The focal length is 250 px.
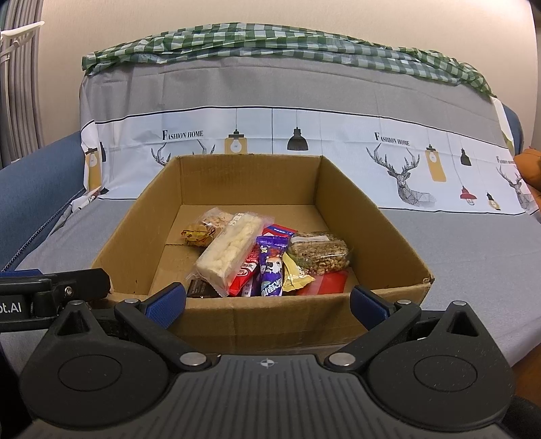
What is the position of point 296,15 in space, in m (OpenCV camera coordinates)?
(0.101, -0.767, 0.676)

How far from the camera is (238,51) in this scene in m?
0.594

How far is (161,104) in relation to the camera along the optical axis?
620 millimetres

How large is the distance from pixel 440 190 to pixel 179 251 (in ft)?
2.359

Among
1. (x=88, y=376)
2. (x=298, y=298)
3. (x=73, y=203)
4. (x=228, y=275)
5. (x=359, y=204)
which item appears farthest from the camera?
(x=73, y=203)

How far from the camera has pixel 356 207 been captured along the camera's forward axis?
323 mm

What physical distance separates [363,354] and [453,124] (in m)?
0.995

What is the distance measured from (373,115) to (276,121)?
301 millimetres

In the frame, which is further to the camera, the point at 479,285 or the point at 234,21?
the point at 234,21

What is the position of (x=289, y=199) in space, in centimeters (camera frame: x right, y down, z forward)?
(4.1, -5.4, 49.7)

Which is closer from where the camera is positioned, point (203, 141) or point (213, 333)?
point (213, 333)

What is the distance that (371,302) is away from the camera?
102 millimetres

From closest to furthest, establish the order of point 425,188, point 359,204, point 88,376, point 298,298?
1. point 88,376
2. point 298,298
3. point 359,204
4. point 425,188

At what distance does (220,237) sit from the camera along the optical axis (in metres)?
0.300

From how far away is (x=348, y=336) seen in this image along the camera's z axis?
184 mm

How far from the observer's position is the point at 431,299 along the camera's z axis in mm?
308

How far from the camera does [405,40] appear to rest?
70.8 centimetres

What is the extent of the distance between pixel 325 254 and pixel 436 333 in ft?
0.810

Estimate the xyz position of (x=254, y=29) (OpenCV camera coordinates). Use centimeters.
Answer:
(-4.9, -67.4, 66.7)

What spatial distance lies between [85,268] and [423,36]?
136.0cm

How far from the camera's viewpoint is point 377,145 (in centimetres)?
66.9

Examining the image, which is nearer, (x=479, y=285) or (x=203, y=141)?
(x=479, y=285)

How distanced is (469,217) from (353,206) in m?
0.492
